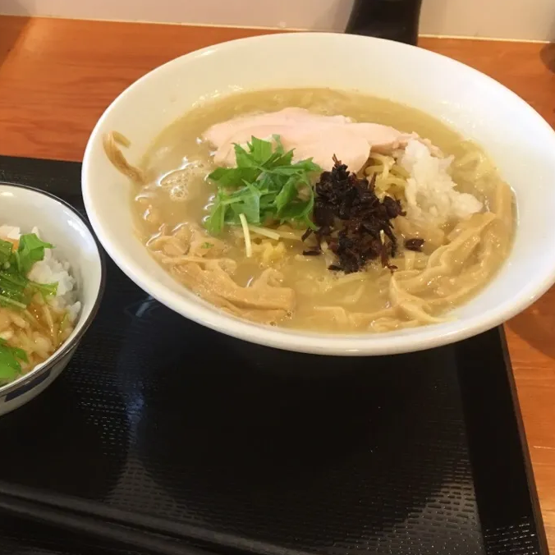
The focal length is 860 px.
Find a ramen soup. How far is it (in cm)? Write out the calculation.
Location: (321, 210)
Edge pixels: (107, 154), (511, 233)
Apparent size = √((511 - 107)² + (233 - 154)²) = 412 px
Real size ≈ 17.4 cm
Depth = focal length · real size / apparent size = 860 · 17.4 / 412 = 36.3 cm
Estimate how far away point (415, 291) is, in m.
0.339
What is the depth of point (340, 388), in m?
0.347
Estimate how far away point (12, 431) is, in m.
0.336
